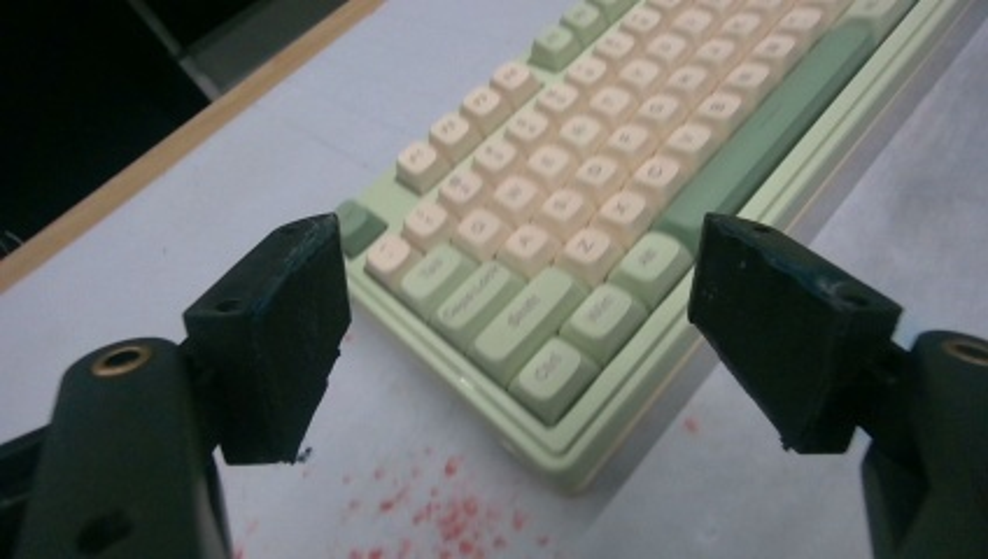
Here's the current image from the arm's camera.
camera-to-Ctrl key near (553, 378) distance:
141 mm
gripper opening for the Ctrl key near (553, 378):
22 mm
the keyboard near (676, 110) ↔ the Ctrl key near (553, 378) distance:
115 mm
